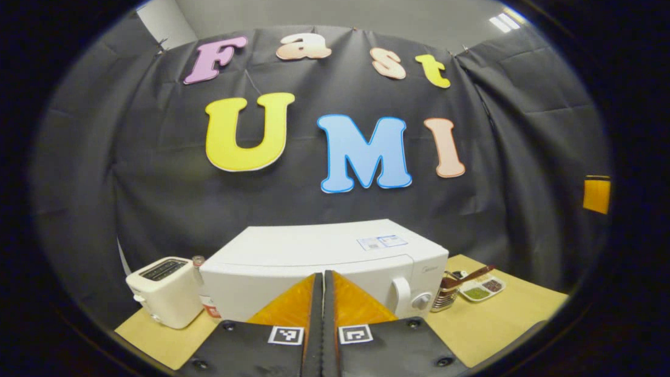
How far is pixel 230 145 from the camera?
58.7cm

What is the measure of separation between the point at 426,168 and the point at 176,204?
99.2 cm

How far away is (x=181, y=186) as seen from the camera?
1.750ft

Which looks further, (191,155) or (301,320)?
(191,155)

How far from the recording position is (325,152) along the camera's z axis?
67.2cm

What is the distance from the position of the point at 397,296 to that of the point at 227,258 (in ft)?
0.975

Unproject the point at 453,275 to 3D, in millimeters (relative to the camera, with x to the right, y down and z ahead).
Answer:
(340, 279, 425)

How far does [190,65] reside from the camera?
56.2cm

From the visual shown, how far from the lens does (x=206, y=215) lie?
562 millimetres

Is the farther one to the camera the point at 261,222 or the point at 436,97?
the point at 436,97

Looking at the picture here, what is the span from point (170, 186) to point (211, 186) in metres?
0.179

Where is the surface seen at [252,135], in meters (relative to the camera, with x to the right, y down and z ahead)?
(-0.289, -0.211, 0.614)

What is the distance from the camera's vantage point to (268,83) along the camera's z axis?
2.054ft

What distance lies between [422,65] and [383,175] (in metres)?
0.795

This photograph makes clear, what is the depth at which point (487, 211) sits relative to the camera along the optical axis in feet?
2.523

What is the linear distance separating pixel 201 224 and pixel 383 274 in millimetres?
613

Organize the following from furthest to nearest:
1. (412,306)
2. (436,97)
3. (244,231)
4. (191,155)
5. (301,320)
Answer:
(436,97), (191,155), (244,231), (412,306), (301,320)

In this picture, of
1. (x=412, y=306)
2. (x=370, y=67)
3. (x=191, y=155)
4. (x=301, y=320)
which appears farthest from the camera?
(x=370, y=67)

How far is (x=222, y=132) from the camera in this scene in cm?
58.0

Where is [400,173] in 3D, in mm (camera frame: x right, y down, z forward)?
(255, -66, 725)

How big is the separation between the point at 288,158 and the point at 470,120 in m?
0.995

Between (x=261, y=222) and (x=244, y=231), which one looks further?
(x=261, y=222)

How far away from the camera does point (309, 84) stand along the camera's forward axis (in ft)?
2.161
